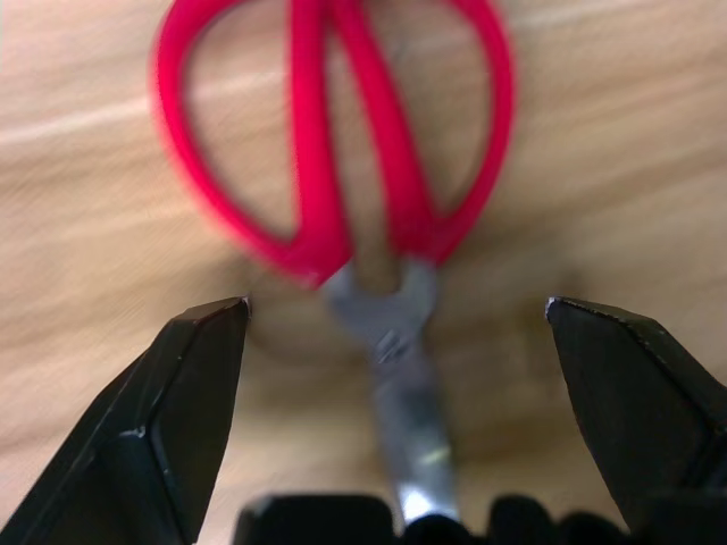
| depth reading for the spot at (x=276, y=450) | 10.0 centimetres |
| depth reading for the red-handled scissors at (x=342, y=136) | 11.2 centimetres |
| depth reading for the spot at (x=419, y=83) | 11.6 centimetres |
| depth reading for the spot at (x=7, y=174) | 10.8 centimetres |
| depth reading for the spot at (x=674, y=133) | 12.0 centimetres |
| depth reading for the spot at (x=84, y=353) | 10.4 centimetres |
